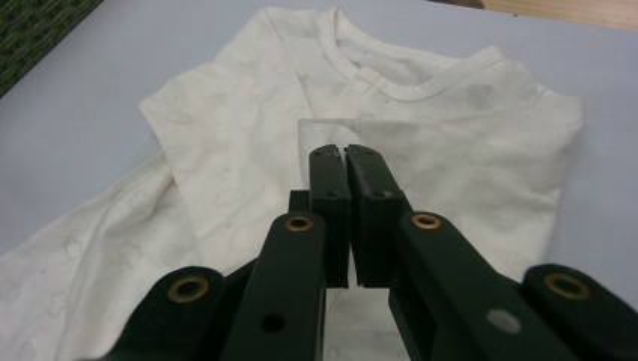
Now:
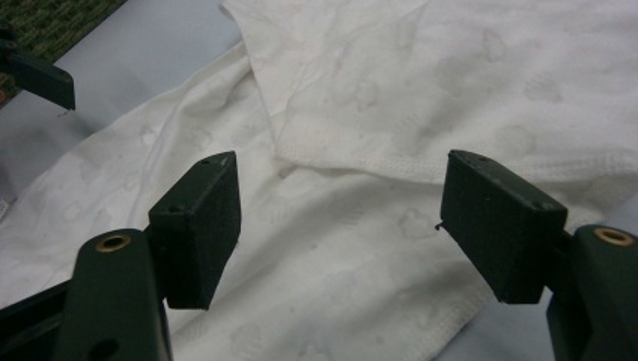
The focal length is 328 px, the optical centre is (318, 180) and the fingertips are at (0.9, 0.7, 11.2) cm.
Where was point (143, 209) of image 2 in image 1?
[71, 348]
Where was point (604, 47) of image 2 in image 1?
[495, 183]
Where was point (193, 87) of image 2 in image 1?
[116, 202]
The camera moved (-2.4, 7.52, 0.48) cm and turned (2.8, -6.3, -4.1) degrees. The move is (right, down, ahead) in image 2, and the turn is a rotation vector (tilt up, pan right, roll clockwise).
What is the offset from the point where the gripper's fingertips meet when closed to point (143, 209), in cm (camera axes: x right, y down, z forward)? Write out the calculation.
Match in image 1: (71, 348)
Lens distortion: small
Corrected for the turn = (71, 348) rotated by (-2.8, 6.3, 4.1) degrees = (107, 339)
Parallax in y = 339 - 209 = 130 px
Pixels from centre = 339 - 180 = 159 px
Depth = (focal length * move down - pixels from centre * move ahead) / parallax = (328 * 7.52 - 159 * 0.48) / 130 = (2466.56 - 76.32) / 130 = 2390.24 / 130 = 18.4 cm
Right of the camera = (x - centre x) * depth / focal length = (143 - 318) * 18.4 / 328 = -9.8 cm
Down from the camera = (y - centre y) * depth / focal length = (209 - 180) * 18.4 / 328 = 1.6 cm
Offset = (right, down, depth) - fingertips = (-9.8, 1.6, 18.4) - (0.9, 0.7, 11.2) = (-10.7, 0.9, 7.2) cm
Between the fingers? no
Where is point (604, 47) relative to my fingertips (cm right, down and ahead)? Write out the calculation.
Match in image 1: (495, 183)
Lens distortion: small
Corrected for the turn = (495, 183) rotated by (-2.8, 6.3, 4.1) degrees = (544, 215)
Parallax in y = 215 - 47 = 168 px
Pixels from centre = 215 - 180 = 35 px
Depth = (focal length * move down - pixels from centre * move ahead) / parallax = (328 * 7.52 - 35 * 0.48) / 168 = (2466.56 - 16.8) / 168 = 2449.76 / 168 = 14.6 cm
Right of the camera = (x - centre x) * depth / focal length = (604 - 318) * 14.6 / 328 = 12.7 cm
Down from the camera = (y - centre y) * depth / focal length = (47 - 180) * 14.6 / 328 = -5.9 cm
Offset = (right, down, depth) - fingertips = (12.7, -5.9, 14.6) - (0.9, 0.7, 11.2) = (11.8, -6.6, 3.4) cm
Between the fingers? no
